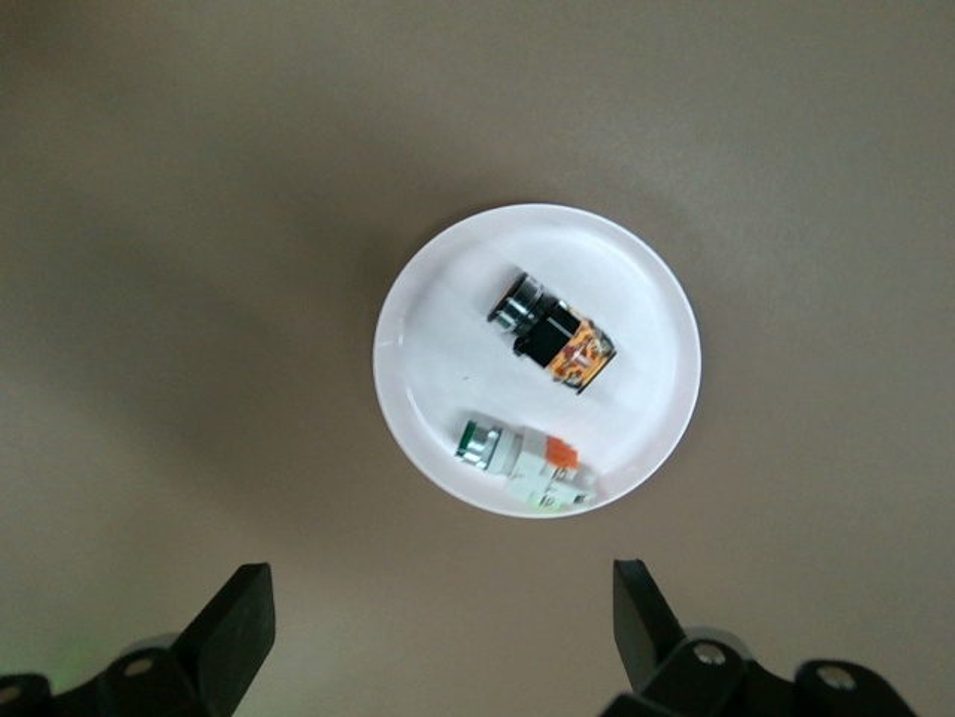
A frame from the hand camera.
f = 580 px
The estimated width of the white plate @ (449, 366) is 186 mm.
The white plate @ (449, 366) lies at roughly 348 mm from the camera.
